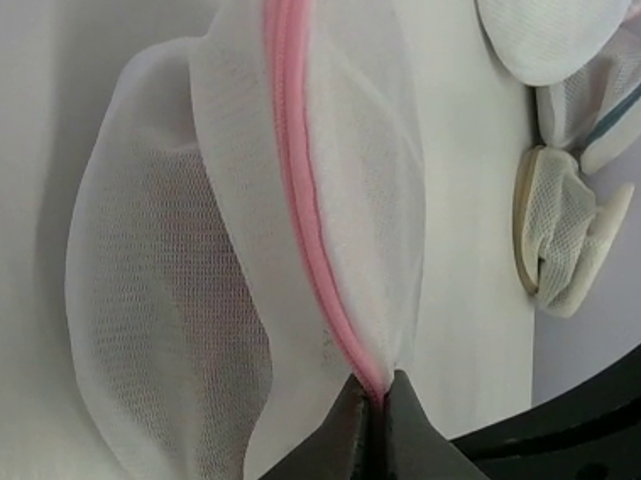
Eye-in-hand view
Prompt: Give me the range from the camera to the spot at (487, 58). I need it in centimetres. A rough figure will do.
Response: 56 cm

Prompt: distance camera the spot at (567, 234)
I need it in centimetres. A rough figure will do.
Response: 63 cm

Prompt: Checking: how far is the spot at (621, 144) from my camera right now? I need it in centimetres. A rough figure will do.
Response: 69 cm

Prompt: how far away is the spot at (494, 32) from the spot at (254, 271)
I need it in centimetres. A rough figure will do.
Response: 45 cm

